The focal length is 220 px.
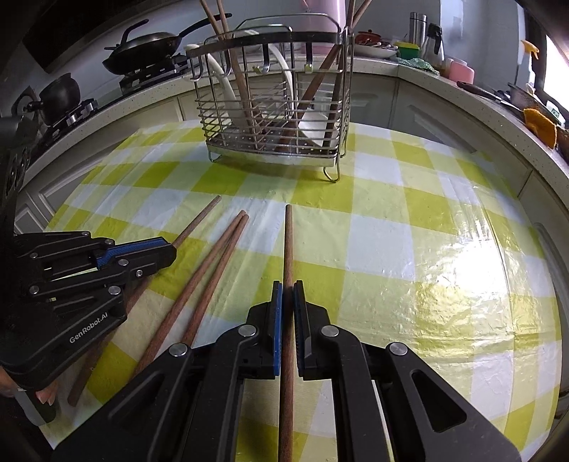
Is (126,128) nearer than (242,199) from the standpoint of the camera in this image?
No

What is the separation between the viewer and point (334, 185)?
0.21 metres

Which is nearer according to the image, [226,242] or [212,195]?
[226,242]

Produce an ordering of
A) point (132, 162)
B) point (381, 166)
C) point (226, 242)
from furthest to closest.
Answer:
1. point (132, 162)
2. point (381, 166)
3. point (226, 242)

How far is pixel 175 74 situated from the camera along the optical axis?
406 mm

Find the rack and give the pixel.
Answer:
(274, 107)

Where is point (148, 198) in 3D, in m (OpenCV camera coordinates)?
(-0.164, -0.043, 0.223)

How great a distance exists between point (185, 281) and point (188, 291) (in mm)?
11

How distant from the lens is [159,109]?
1.310 feet

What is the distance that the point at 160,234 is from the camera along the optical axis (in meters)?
0.18

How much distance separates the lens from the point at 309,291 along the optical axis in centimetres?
14.5

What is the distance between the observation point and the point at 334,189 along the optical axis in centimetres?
20.9

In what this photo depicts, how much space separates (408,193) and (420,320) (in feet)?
0.44

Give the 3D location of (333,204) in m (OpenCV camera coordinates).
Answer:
(0.043, -0.028, 0.196)

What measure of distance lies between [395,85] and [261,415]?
71.4 cm

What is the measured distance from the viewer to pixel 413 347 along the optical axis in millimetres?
112

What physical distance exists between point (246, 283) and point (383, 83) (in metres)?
0.62

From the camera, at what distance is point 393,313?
0.13 meters
